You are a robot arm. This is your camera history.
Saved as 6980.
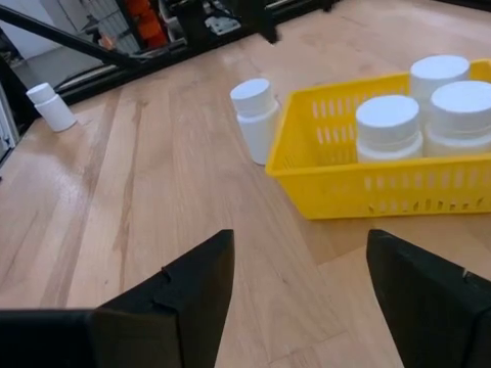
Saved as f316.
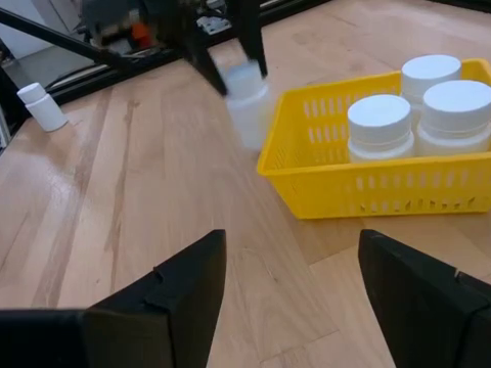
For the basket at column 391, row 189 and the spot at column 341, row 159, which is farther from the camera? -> spot at column 341, row 159
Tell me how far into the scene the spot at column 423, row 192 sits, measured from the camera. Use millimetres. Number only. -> 196
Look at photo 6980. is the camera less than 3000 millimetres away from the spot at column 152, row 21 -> Yes.
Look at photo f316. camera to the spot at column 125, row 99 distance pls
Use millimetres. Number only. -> 575
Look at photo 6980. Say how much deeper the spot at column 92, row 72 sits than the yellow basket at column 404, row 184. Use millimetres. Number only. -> 522
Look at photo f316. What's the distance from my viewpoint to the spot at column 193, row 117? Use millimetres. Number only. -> 439
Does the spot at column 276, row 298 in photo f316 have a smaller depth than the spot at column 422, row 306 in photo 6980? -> No.
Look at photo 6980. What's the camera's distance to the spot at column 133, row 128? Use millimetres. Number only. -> 488
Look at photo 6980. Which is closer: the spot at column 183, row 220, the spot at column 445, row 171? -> spot at column 445, row 171
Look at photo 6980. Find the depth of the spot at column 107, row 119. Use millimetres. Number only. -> 551
